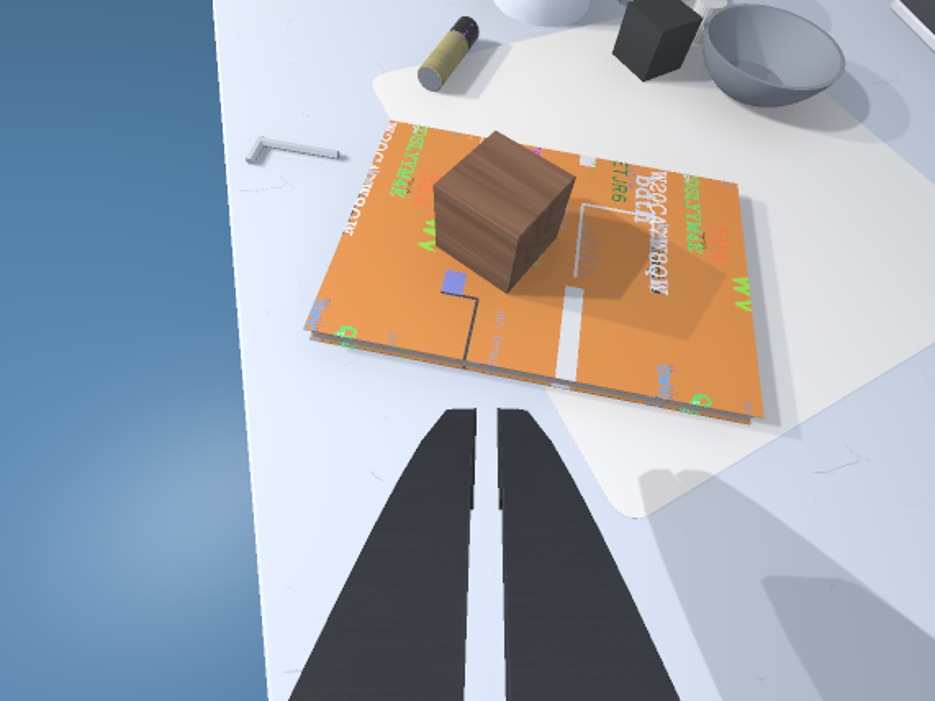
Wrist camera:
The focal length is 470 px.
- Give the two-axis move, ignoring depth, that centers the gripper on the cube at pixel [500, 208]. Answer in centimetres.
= right 0.5 and up 3.8
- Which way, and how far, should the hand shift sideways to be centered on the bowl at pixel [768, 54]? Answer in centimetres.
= right 21.3
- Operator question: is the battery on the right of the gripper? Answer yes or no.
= No
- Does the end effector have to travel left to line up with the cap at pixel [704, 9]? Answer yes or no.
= No
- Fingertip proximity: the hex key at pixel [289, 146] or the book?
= book
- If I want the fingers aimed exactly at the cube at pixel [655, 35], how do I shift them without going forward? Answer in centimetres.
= right 11.3 and up 10.4
